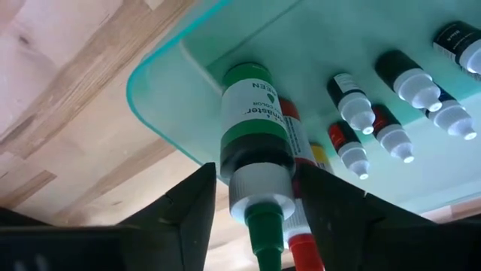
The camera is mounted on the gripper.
Measured in the wrist cam image, the green-topped bottle @ (252, 139)'s vertical distance from the end effector's aim line is 17 mm up.
My fingers reach the red-topped bottle @ (301, 233) once I move 18 mm right, 28 mm down and 5 mm back.
To be level with the pale green tray @ (161, 71), the gripper must still advance 71 mm.
Relative to the gripper, the pale green tray @ (161, 71) is on the left.
Measured in the wrist cam image, the pale green tray @ (161, 71)'s vertical distance from the end effector's aim line is 37 mm up.
